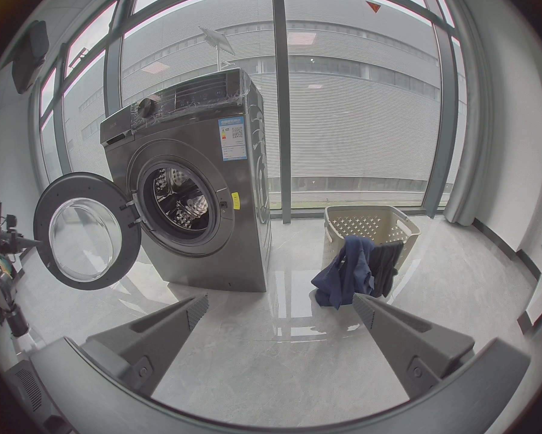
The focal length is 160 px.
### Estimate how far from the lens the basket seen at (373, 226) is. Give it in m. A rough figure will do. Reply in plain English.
It's 0.71 meters away.

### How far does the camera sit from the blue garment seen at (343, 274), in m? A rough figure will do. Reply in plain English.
It's about 0.49 meters away.

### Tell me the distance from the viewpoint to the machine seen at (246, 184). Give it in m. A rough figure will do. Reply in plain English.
That's 0.43 meters.

